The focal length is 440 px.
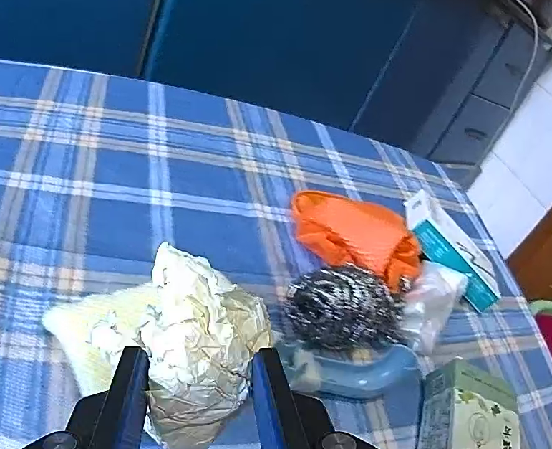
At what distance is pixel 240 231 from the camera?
263 mm

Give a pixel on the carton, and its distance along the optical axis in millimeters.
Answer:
[464,422], 191 millimeters

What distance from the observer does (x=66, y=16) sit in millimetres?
438

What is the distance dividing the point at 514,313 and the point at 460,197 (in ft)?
0.479

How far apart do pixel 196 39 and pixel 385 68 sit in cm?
41.1

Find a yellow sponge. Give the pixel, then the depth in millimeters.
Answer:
(99, 328), 150 millimeters

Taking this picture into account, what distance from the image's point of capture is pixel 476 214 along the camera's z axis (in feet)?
1.384

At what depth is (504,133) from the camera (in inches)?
52.77

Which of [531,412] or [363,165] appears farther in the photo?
[363,165]

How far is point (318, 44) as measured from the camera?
0.679 metres

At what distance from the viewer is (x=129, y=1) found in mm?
469

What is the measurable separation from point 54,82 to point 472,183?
4.789 feet

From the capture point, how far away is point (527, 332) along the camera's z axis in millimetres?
316

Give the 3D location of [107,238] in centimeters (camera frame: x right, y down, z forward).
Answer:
(-8.7, 0.7, 21.8)

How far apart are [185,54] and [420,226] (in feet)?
1.407

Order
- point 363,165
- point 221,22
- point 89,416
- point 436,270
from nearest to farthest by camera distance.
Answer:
point 89,416, point 436,270, point 363,165, point 221,22

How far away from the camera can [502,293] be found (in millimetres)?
339

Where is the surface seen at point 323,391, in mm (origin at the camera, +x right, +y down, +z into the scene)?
(24, 78, 199)

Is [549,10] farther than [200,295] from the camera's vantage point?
Yes
